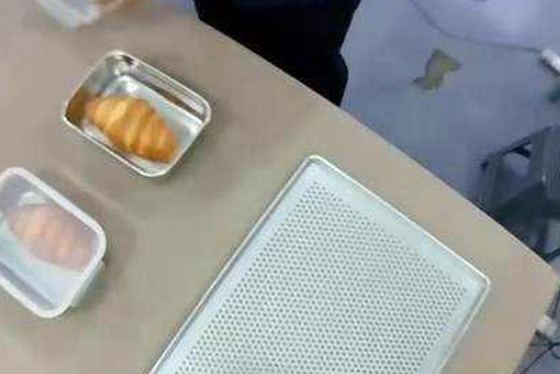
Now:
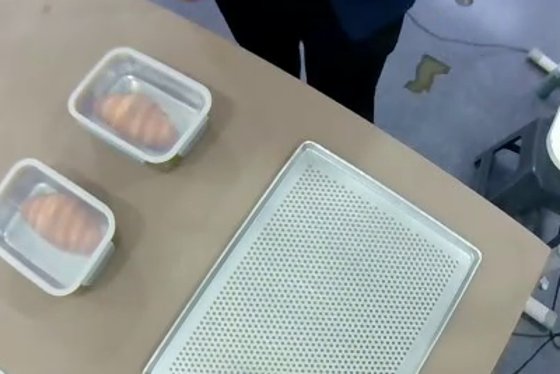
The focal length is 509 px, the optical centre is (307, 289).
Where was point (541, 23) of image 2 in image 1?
[554, 23]
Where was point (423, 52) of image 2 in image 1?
[434, 47]
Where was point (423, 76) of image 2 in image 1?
[433, 73]
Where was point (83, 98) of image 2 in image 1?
[75, 103]
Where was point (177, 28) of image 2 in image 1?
[177, 26]
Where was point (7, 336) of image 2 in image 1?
out of view
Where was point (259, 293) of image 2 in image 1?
[257, 318]
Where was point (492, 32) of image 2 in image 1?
[504, 31]
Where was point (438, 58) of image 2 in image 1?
[449, 54]
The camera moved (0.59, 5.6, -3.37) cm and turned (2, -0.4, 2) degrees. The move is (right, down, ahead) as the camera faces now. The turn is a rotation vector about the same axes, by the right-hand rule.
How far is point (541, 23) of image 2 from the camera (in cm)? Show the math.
In image 1: (554, 23)
Lens distortion: too large to triangulate
Depth ~ 186.1 cm
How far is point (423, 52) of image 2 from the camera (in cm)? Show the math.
In image 1: (434, 47)
Lens distortion: too large to triangulate
Depth ~ 177.1 cm
